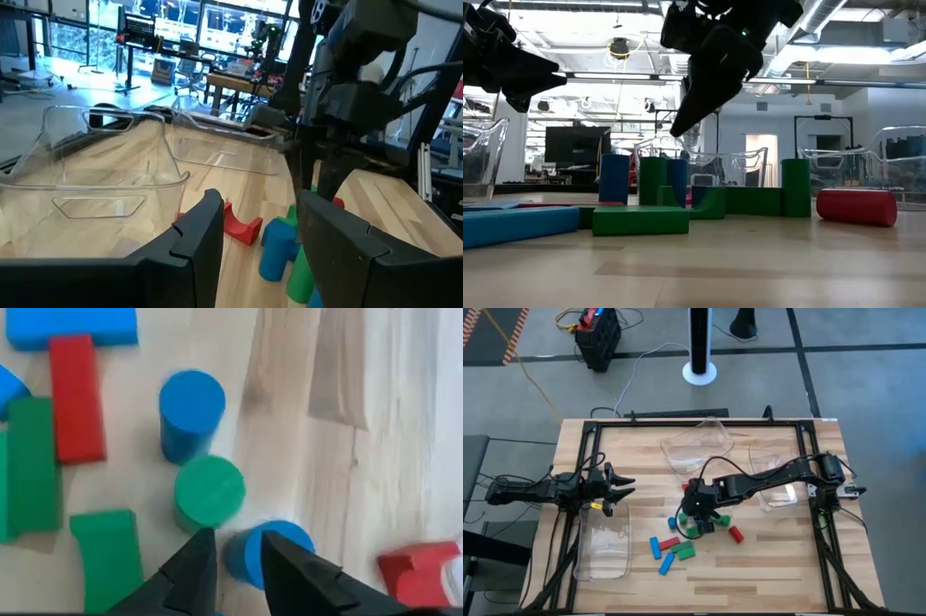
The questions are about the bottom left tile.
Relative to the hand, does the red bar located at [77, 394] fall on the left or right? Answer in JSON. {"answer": "left"}
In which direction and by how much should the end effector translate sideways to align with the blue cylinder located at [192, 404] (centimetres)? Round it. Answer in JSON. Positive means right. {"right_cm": -2}
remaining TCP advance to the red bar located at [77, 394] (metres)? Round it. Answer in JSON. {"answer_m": 0.10}
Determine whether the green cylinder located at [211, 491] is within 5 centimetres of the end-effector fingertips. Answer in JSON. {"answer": true}
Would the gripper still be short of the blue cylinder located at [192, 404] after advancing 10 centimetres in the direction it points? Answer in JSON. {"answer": false}
